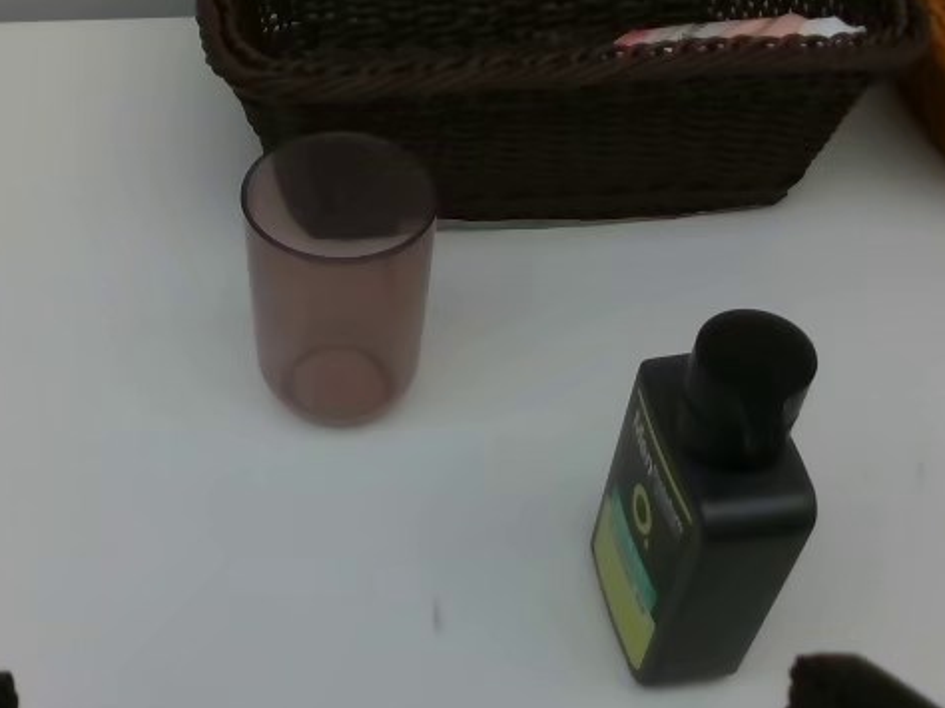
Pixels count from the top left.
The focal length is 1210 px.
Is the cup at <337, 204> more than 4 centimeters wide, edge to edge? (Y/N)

Y

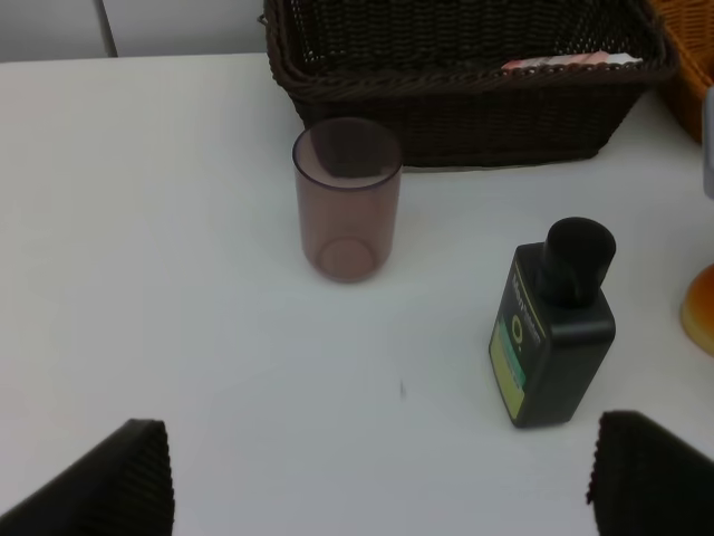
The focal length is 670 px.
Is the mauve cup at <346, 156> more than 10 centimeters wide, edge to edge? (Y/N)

N

